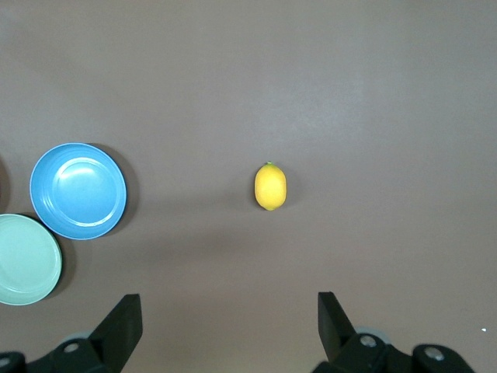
**Question:** need to line up on the lemon located at [269, 178], how much each way
**Answer:** 5.1 cm right and 3.1 cm up to line up with the lemon located at [269, 178].

**Question:** Along the approach vector, what's the offset from the TCP to the lemon located at [269, 178]?
**Answer:** Approximately 40.1 cm.

